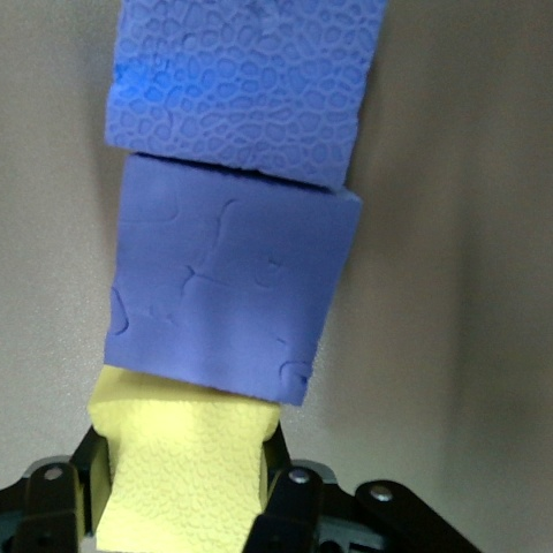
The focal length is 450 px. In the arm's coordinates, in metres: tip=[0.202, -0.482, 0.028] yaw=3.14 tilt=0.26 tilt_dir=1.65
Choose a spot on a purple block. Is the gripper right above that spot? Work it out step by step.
Purple block: at (229, 288)
Where the gripper would land: (187, 450)
Error right in the picture ≈ 0.014 m
Error up in the picture ≈ 0.072 m
Picture right, in the arm's axes = (cos(yaw), sin(yaw)) = (cos(3.14), sin(3.14)) = (-1.000, 0.002)
Picture up, in the arm's axes = (-sin(yaw), cos(yaw)) = (-0.002, -1.000)
Move = error right · picture right + error up · picture up = 0.014 · (-1.000, 0.002) + 0.072 · (-0.002, -1.000) = (-0.014, -0.072) m
New position = tip + move = (0.202, -0.482) + (-0.014, -0.072) = (0.188, -0.554) m
Length of the move = √((-0.014)² + (-0.072)²) = 0.073 m
Lined up (within 0.02 m)? 0.073 ≥ 0.02, so no
